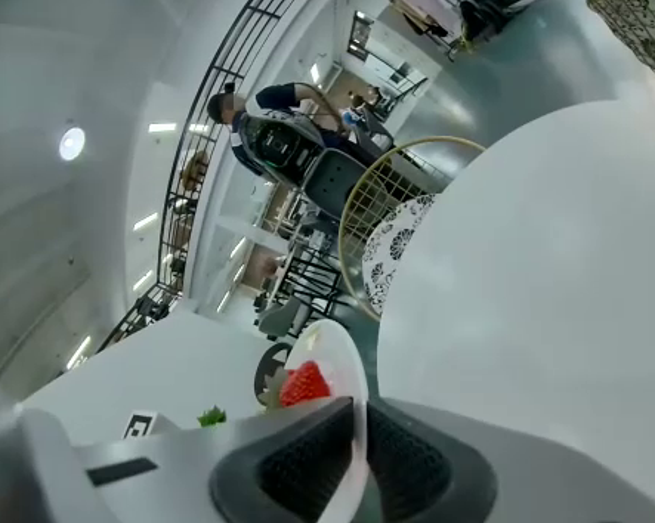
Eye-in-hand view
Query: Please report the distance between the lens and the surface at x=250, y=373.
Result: 2.886 m.
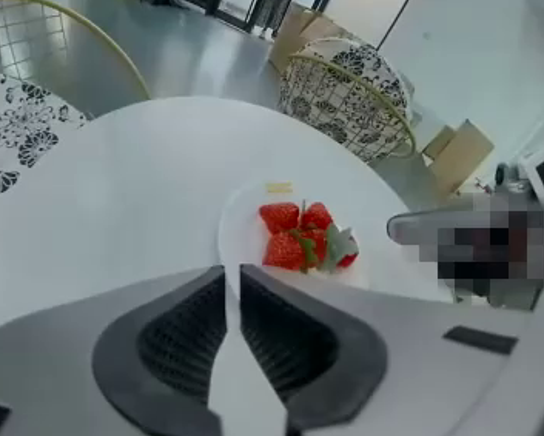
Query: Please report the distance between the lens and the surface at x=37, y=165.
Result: 0.137 m.
